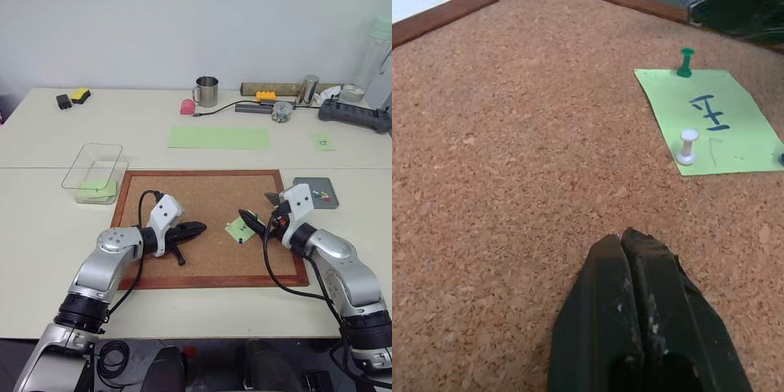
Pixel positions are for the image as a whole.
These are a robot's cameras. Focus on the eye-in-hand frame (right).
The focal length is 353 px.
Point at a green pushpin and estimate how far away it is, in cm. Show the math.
Pixel: (686, 62)
Opposite edges: (683, 76), (687, 47)
Size in pixels = √((687 - 683)² + (76 - 47)²) = 29 px
Physical size ≈ 1.4 cm
Distance = focal length · physical size / size in pixels = 353 · 1.4 / 29 = 17.0 cm
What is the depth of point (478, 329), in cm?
8.9
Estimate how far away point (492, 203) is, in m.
0.12
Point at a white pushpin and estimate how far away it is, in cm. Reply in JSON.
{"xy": [688, 145], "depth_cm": 13.1}
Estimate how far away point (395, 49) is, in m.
0.18
